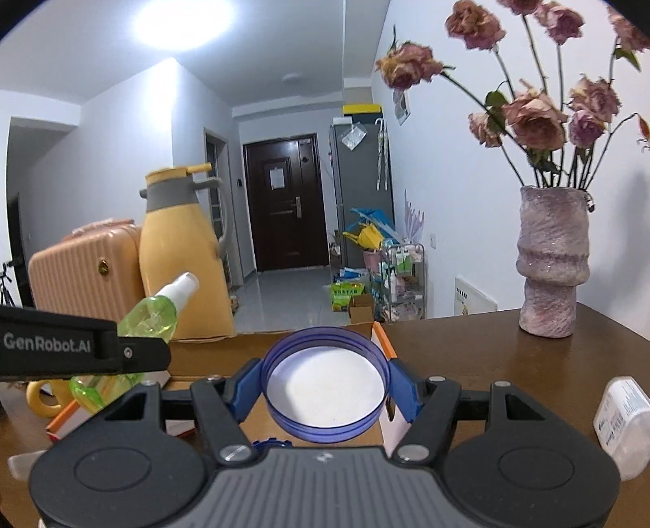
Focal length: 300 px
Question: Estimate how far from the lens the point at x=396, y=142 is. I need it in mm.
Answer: around 2341 millimetres

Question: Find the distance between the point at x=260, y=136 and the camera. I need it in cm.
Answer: around 425.8 centimetres

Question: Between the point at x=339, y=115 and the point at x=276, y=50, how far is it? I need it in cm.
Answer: around 183.2 centimetres

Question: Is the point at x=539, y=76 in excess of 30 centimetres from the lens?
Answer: yes

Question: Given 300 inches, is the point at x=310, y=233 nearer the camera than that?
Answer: yes

